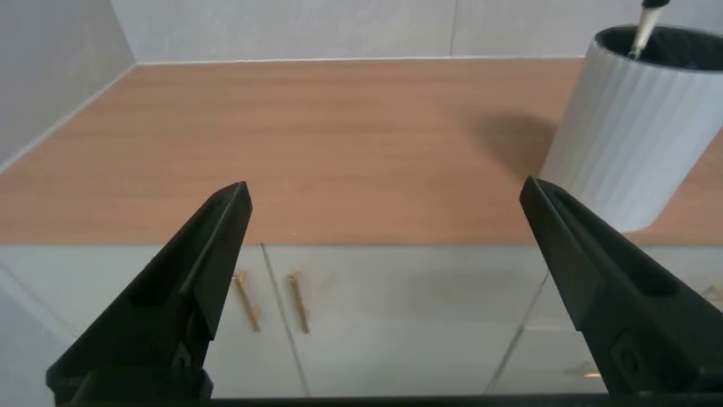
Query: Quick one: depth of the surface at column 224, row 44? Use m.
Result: 0.891 m
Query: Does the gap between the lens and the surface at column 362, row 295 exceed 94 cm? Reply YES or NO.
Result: NO
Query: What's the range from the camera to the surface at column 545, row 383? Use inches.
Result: 32.2 in
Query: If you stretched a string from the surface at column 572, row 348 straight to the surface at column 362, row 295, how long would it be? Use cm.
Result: 43.7 cm
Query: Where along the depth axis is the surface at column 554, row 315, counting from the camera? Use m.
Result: 0.599 m
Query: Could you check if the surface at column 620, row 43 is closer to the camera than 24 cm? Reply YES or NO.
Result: NO
